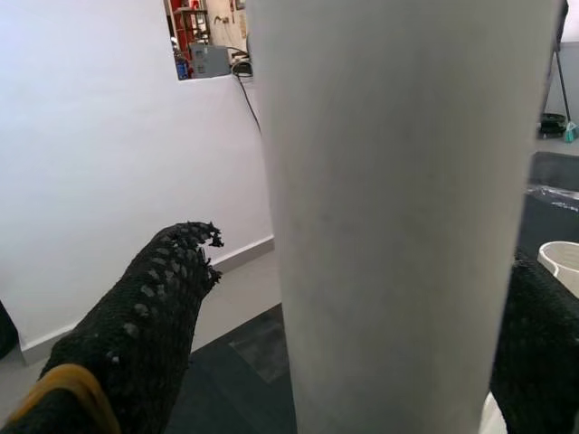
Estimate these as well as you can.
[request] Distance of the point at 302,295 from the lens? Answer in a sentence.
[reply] In this image, the depth of the point at 302,295 is roughly 6.7 cm.
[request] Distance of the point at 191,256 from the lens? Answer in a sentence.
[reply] In this image, the depth of the point at 191,256 is roughly 8.4 cm.
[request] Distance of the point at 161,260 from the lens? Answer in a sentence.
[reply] In this image, the depth of the point at 161,260 is roughly 7.6 cm.
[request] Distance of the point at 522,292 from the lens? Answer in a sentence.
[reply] In this image, the depth of the point at 522,292 is roughly 6.9 cm.
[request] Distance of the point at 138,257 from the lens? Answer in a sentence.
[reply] In this image, the depth of the point at 138,257 is roughly 7.8 cm.
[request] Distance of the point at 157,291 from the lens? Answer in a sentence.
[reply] In this image, the depth of the point at 157,291 is roughly 6.9 cm.
